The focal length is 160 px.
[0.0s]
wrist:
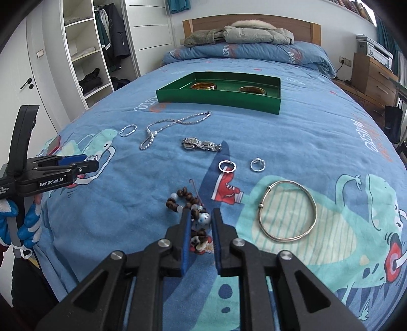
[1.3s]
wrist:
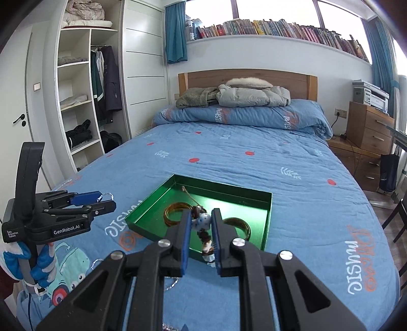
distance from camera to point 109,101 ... 115.9 cm.
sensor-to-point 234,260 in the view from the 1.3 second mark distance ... 6.5 cm.
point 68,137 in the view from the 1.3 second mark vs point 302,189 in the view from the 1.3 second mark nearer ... Point 302,189 in the view from the 1.3 second mark.
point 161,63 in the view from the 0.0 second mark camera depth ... 130.5 cm.
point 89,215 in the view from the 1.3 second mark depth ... 14.1 cm.
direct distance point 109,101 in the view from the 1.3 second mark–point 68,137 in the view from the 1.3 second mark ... 49.5 cm.
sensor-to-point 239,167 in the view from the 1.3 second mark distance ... 57.0 cm.
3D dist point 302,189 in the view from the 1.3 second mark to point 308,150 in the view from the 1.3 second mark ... 41.7 cm.
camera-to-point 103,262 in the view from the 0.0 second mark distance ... 5.2 cm.
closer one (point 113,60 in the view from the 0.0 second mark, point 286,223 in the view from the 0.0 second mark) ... Point 286,223 in the view from the 0.0 second mark.
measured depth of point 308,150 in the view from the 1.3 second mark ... 70.6 cm.
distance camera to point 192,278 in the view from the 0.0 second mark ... 11.3 cm.
